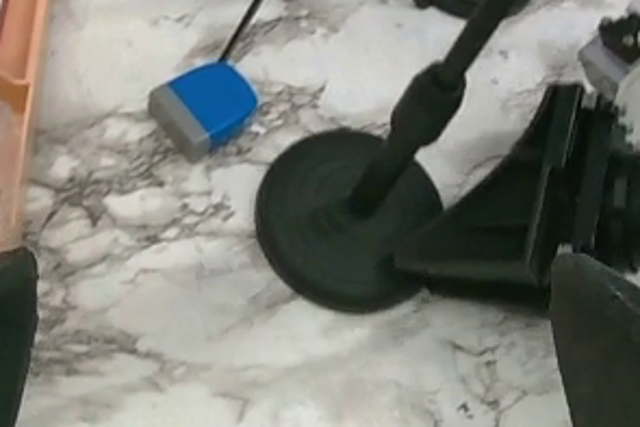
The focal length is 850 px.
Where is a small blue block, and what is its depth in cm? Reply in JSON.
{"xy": [207, 105], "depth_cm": 47.6}
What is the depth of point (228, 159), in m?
0.488
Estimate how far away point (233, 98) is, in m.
0.482
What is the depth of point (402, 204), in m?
0.482
